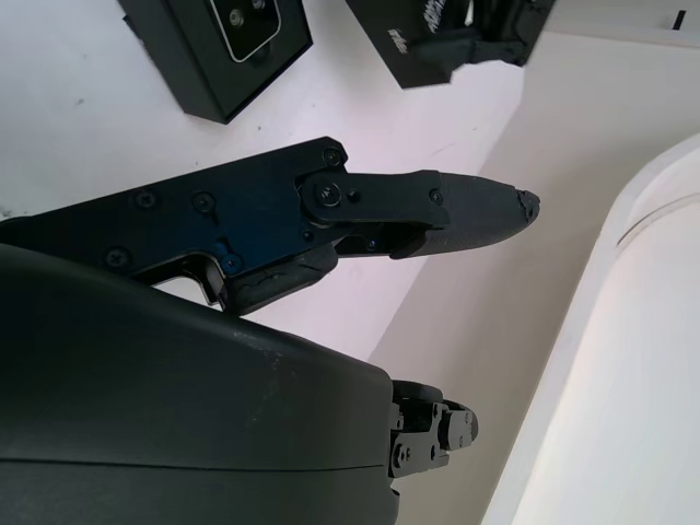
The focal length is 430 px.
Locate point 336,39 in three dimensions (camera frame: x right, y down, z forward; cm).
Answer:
(-1.9, -18.3, 35.0)

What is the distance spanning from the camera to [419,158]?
0.606m

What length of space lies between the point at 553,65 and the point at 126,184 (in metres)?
1.523

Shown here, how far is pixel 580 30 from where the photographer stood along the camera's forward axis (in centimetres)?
143.3

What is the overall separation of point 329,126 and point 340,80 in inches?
1.58

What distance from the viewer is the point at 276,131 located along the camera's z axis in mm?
327

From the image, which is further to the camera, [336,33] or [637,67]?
[637,67]

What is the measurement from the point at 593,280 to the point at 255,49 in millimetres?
824

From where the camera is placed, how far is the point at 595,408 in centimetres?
88.2

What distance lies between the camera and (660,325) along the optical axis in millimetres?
931

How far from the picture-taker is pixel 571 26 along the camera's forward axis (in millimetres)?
1452

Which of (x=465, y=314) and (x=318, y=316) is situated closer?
(x=318, y=316)

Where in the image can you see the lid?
[400,18]

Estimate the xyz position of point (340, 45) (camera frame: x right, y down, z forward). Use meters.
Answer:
(-0.016, -0.182, 0.358)

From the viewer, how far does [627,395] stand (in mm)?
878

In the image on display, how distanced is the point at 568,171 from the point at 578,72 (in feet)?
1.250

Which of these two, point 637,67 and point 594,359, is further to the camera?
point 637,67

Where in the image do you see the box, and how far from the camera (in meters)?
(224, 43), 0.217 meters

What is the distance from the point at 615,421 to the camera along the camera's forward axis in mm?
860
